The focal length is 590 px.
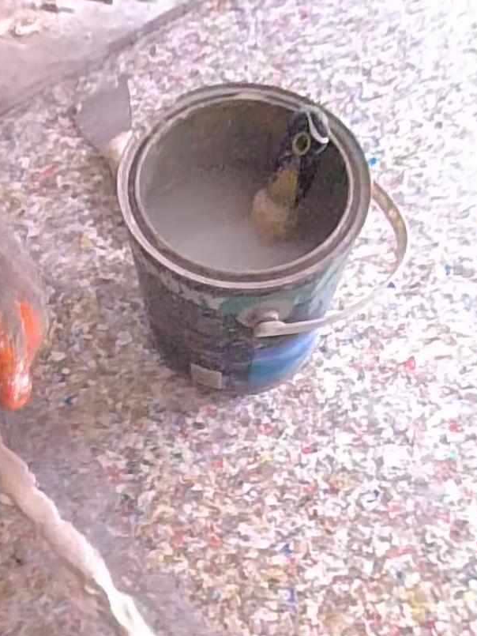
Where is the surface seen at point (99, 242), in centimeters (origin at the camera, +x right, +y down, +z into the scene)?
(-14.1, -7.4, 59.6)

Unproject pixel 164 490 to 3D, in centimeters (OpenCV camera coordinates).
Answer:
(-6.3, 14.7, 48.4)

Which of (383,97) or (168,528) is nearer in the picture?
(168,528)

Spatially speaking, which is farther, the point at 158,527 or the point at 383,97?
the point at 383,97

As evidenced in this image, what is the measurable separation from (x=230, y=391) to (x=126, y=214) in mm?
202

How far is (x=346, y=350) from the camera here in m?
0.552

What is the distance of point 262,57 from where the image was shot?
722 millimetres

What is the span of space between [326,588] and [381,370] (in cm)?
20.1

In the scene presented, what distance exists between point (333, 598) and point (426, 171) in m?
0.448

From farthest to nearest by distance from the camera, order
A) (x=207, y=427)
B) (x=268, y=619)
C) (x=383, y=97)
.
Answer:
1. (x=383, y=97)
2. (x=207, y=427)
3. (x=268, y=619)

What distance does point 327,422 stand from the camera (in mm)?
521

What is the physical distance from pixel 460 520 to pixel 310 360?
0.614 feet

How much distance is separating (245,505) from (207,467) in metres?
0.046

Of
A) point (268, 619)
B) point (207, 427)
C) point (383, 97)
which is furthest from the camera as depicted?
point (383, 97)

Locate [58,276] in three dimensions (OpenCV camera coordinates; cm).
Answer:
(-17.6, -3.9, 57.4)

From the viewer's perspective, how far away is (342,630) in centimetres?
44.1

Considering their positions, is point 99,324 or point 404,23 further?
point 404,23

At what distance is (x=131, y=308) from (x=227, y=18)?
39.7cm

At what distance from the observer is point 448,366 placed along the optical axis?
1.804ft

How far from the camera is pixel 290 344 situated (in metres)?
0.453

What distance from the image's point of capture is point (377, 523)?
0.481 meters

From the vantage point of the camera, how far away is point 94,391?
523 millimetres

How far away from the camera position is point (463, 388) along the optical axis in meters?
0.541
